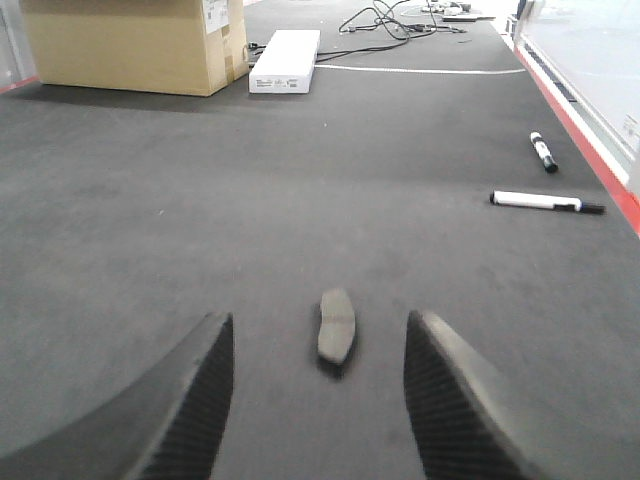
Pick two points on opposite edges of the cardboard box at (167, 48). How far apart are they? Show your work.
Actual size ≈ 51.0 cm
Opposite edges: (32, 48), (245, 48)
Size in pixels = 245 − 32 = 213 px
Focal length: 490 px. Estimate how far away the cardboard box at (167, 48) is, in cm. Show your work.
Distance = focal length × actual size / size in pixels = 490 × 51.0 / 213 = 117.3 cm
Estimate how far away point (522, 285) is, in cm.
54.3
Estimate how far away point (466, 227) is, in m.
0.65
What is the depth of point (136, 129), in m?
0.98
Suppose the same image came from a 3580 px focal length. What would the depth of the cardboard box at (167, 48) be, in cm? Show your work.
Distance = focal length × actual size / size in pixels = 3580 × 51.0 / 213 = 857.2 cm
